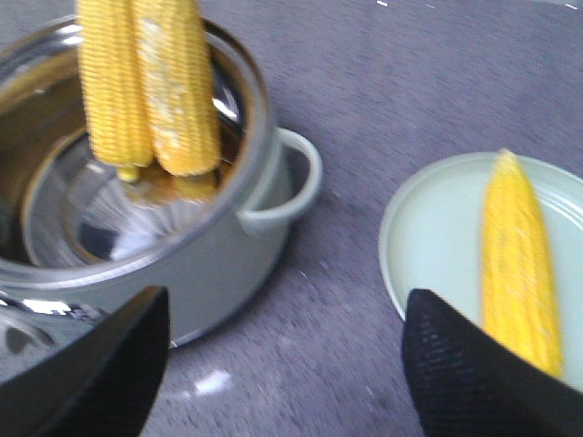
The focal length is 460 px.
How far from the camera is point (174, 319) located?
0.305 metres

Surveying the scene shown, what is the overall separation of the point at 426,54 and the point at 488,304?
315 millimetres

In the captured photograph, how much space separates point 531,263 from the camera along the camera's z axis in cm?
32.1

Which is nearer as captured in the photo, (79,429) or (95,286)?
(79,429)

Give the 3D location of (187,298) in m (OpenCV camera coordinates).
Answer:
(-0.065, 0.050, 0.295)

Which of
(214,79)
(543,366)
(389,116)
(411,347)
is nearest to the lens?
(411,347)

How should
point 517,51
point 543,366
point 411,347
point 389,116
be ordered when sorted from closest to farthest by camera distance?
point 411,347 → point 543,366 → point 389,116 → point 517,51

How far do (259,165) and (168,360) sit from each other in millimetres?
175

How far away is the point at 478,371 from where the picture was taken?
0.082m

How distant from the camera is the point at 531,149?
1.438 ft

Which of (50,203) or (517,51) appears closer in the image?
(50,203)

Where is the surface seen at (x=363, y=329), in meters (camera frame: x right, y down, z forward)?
(0.056, 0.085, 0.361)

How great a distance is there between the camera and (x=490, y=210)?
0.359 metres

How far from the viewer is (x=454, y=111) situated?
1.550 feet

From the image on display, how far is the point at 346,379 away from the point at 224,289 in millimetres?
113

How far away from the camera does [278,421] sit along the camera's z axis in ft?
1.089

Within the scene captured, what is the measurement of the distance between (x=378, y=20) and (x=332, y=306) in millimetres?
371

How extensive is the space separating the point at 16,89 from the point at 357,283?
309mm

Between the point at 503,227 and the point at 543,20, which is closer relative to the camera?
the point at 503,227

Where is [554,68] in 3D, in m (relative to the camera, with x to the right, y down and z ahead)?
(0.280, -0.161, 0.496)

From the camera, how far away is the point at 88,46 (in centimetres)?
33.4

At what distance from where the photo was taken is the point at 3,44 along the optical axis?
1.906 ft

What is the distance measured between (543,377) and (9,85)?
0.401 metres
